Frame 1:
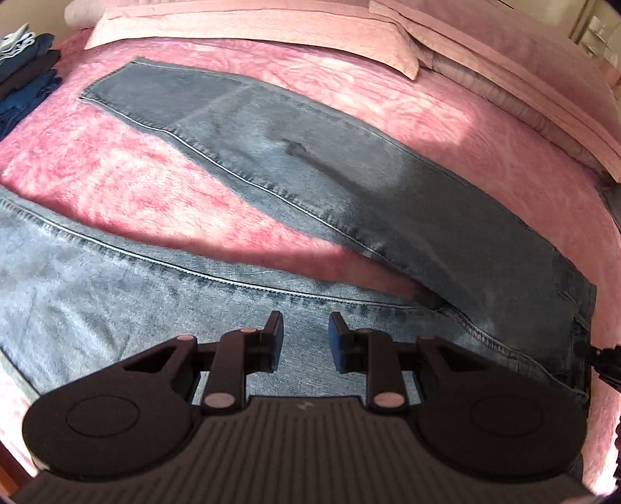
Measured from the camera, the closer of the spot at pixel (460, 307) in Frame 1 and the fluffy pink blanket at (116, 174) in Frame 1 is the spot at pixel (460, 307) in Frame 1.
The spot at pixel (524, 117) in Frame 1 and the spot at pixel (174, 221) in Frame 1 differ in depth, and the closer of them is the spot at pixel (174, 221) in Frame 1.
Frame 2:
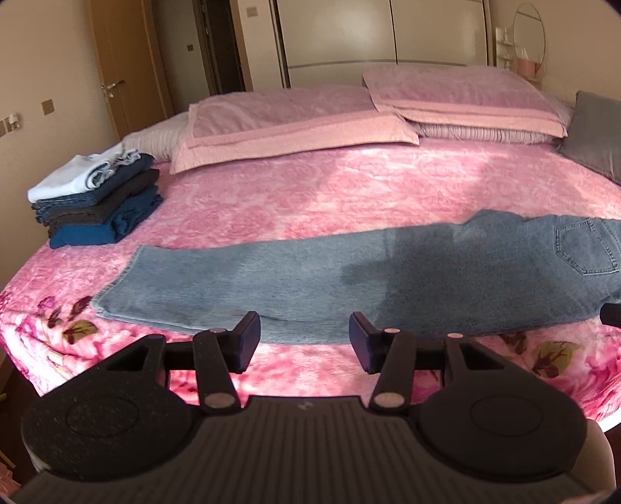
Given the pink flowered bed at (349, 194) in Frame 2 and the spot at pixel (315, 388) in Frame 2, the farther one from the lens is the pink flowered bed at (349, 194) in Frame 2.
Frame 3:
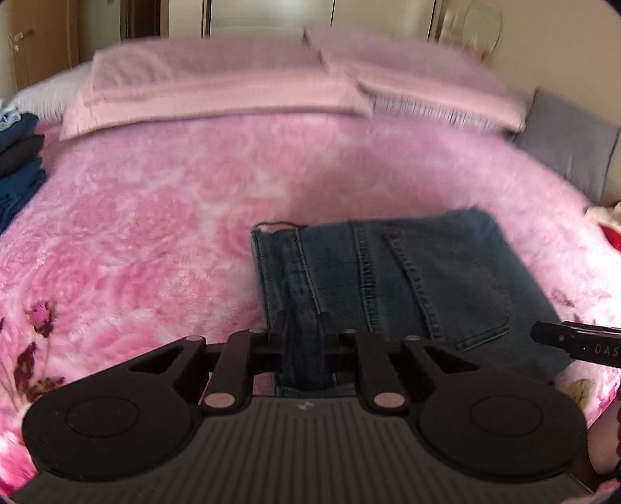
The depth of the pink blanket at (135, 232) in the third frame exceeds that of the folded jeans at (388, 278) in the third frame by 92 millimetres.
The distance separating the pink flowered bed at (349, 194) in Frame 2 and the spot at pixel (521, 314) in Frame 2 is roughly 411 millimetres.
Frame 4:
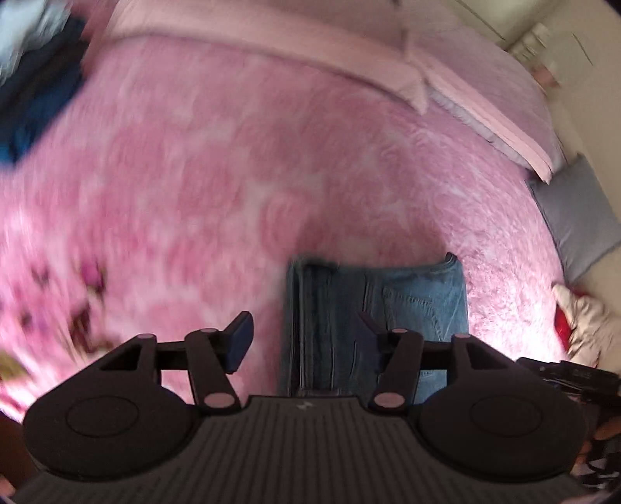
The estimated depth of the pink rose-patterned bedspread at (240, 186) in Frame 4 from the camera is 387 millimetres.
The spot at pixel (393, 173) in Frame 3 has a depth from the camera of 473 millimetres.
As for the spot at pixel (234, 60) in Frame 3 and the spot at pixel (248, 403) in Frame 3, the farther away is the spot at pixel (234, 60) in Frame 3.
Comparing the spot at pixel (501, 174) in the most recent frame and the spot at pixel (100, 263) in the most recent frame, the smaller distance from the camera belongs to the spot at pixel (100, 263) in the most recent frame.
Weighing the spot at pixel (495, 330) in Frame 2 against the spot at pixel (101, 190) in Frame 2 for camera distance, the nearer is the spot at pixel (495, 330) in Frame 2.
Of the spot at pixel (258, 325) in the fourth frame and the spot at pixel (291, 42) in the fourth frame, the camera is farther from the spot at pixel (291, 42) in the fourth frame.
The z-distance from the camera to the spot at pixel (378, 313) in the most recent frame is 328 millimetres.
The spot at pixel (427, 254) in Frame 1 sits 258 millimetres from the camera.
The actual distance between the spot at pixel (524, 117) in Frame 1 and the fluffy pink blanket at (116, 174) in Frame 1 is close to 793 millimetres.
